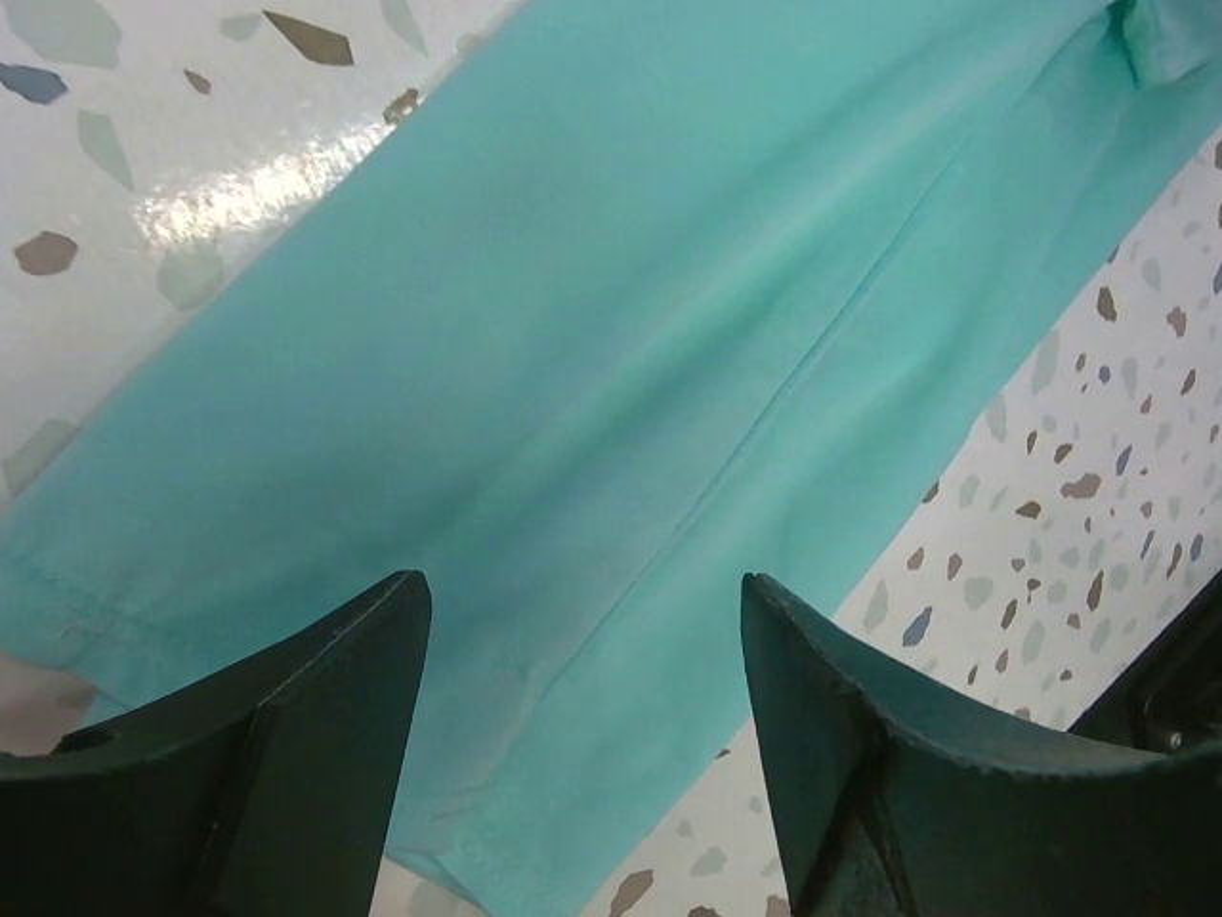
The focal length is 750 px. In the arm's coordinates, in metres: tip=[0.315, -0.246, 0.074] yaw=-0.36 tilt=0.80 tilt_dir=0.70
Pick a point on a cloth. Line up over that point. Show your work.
Cloth: pixel (659, 314)
Going straight down, the gripper lands at: (487, 520)
Gap right in the image ~ 0.053 m
Gap up in the image ~ 0.056 m
Image right, in the arm's axes = (cos(yaw), sin(yaw)) = (cos(-0.36), sin(-0.36)) = (0.936, -0.352)
Image up, in the arm's axes = (-sin(yaw), cos(yaw)) = (0.352, 0.936)
Move = gap right * image right + gap up * image up = 0.053 * (0.936, -0.352) + 0.056 * (0.352, 0.936) = (0.069, 0.034) m
Target = tip + move = (0.315, -0.246) + (0.069, 0.034) = (0.384, -0.212) m
Length of the move = sqrt(0.069**2 + 0.034**2) = 0.077 m
Lined up to begin with (within 0.02 m)? 0.077 >= 0.02, so no
